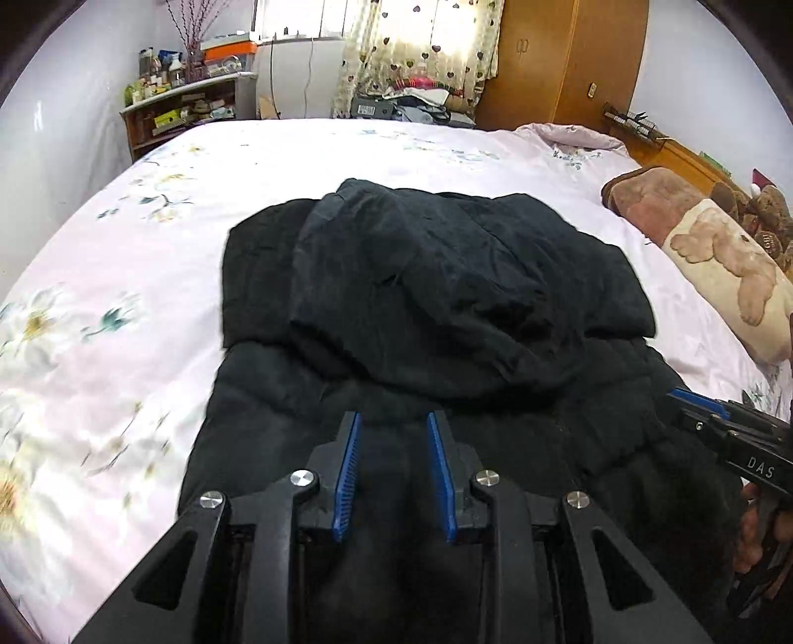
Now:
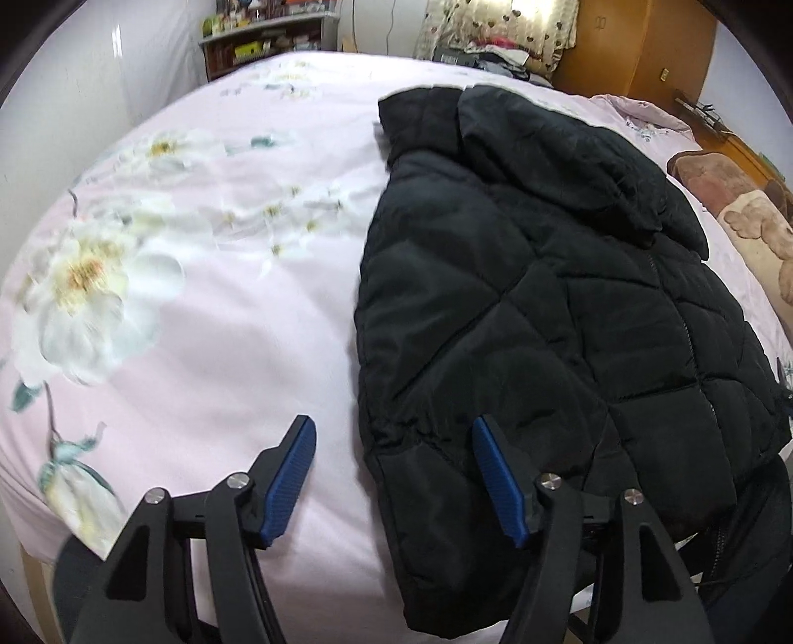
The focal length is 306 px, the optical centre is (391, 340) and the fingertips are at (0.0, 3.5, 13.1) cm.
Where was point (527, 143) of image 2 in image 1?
[386, 293]
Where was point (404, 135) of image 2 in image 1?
[230, 318]
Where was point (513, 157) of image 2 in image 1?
[357, 338]
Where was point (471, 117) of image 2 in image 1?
[302, 280]
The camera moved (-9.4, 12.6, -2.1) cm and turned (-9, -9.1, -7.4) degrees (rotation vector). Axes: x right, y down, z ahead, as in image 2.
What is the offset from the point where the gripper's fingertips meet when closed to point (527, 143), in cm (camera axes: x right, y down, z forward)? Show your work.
In image 1: (386, 293)
Lens distortion: too large to triangulate
Estimated depth ≈ 22.1 cm
Right of the camera ≈ 12.7 cm
Down from the camera ≈ -18.4 cm
Offset = (right, down, depth) − fingertips = (12.7, -18.4, 22.1) − (0.0, 3.5, 13.1) = (12.7, -21.9, 9.0) cm
If I closed now, would that point be between the fingertips? no
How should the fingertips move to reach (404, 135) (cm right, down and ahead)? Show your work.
In image 1: (230, 318)
Lens distortion: too large to triangulate
Estimated depth ≈ 23.8 cm
Right of the camera ≈ 1.2 cm
Down from the camera ≈ -19.0 cm
Offset = (right, down, depth) − fingertips = (1.2, -19.0, 23.8) − (0.0, 3.5, 13.1) = (1.2, -22.5, 10.7) cm
If I closed now, would that point be between the fingertips? no
